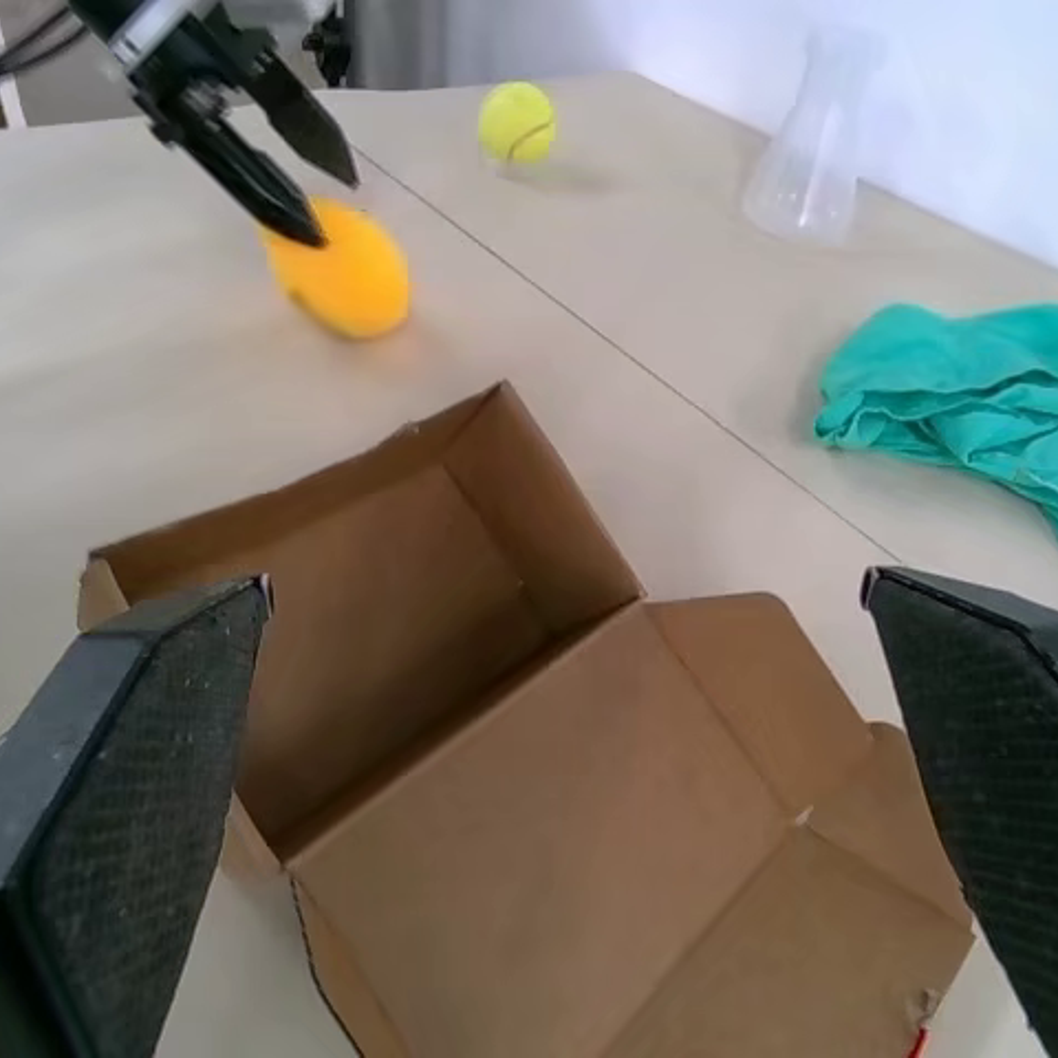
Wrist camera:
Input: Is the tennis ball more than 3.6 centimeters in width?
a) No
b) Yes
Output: b)
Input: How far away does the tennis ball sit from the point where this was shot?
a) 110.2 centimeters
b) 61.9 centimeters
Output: b)
